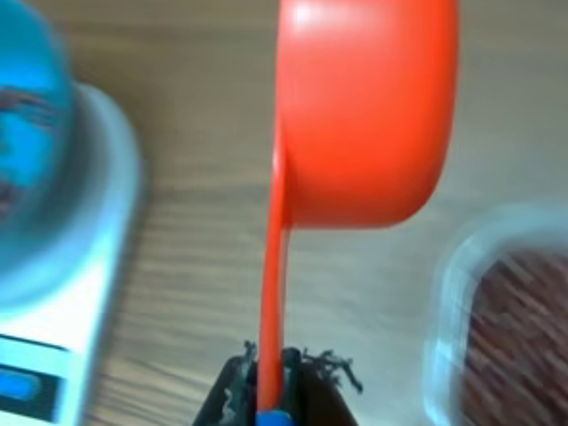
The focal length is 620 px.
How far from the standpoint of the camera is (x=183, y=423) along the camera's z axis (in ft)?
1.115

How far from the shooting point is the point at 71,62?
1.404ft

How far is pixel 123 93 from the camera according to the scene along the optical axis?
0.409 meters

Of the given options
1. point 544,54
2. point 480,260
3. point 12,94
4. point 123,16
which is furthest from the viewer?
point 123,16

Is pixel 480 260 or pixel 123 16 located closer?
pixel 480 260

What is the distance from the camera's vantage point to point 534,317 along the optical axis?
0.273 m

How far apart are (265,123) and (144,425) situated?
0.598 feet

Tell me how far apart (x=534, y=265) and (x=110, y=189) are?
0.747ft

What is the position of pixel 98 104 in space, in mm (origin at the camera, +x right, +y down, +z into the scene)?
(-113, -66, 377)

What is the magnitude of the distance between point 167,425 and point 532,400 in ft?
0.608

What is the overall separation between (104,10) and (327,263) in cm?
24.6

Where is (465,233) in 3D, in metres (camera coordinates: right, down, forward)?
(0.096, 0.010, 0.330)

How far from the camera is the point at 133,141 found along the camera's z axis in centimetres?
37.9

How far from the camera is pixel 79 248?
0.349m

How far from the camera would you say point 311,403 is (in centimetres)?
7.8

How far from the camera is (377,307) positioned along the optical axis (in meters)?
0.331

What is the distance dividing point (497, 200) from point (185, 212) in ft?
0.584

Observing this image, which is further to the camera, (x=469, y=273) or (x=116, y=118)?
(x=116, y=118)

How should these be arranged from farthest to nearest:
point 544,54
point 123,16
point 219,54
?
point 123,16 > point 219,54 > point 544,54

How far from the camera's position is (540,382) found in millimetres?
267

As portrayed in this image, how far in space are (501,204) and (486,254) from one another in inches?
3.21

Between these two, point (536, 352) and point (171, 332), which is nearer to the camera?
point (536, 352)

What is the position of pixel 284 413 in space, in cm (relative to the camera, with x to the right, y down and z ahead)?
(0.0, 2.3, 7.5)
